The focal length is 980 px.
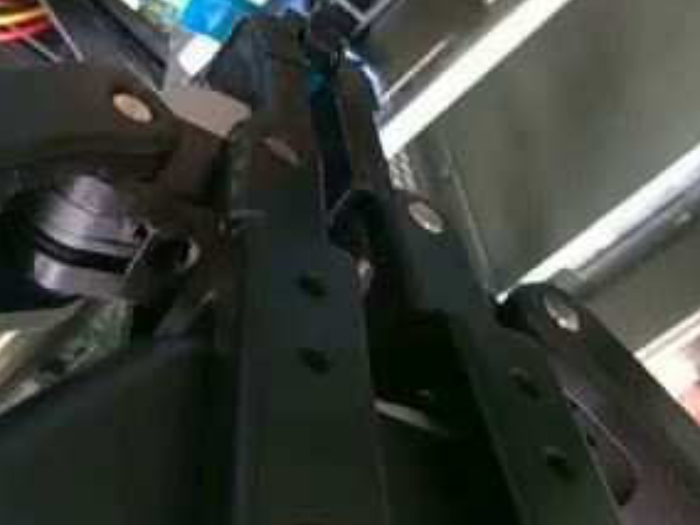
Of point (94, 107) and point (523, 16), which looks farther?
point (523, 16)

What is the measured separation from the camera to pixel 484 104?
0.297 meters

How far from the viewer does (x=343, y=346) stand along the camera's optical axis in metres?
0.087

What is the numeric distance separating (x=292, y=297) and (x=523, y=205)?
0.178 m

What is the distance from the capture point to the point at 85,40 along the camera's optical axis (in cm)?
24.1

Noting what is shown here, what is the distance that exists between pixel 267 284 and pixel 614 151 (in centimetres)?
17.2

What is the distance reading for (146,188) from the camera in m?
0.107

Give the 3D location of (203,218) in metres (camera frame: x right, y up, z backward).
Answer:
(-0.016, 0.005, -0.109)

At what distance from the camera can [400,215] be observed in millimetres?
125

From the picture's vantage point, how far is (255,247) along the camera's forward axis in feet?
0.303

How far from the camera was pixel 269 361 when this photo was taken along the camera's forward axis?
8.0 centimetres

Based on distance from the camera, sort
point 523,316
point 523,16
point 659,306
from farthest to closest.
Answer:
point 659,306 > point 523,16 > point 523,316

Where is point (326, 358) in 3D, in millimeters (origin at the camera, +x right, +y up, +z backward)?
(-2, -8, -84)

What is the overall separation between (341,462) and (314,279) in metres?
0.023

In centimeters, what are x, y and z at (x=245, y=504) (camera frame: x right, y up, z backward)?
(-0.7, -1.6, -6.6)

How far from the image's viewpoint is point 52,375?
0.413 metres

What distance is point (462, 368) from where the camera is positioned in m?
0.096

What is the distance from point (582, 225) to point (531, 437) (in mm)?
156

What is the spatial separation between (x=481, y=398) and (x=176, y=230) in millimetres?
38

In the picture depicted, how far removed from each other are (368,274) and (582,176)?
0.453ft

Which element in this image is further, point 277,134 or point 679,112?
point 679,112

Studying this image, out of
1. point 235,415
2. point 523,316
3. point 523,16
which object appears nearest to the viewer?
point 235,415

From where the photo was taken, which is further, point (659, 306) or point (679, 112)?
point (679, 112)
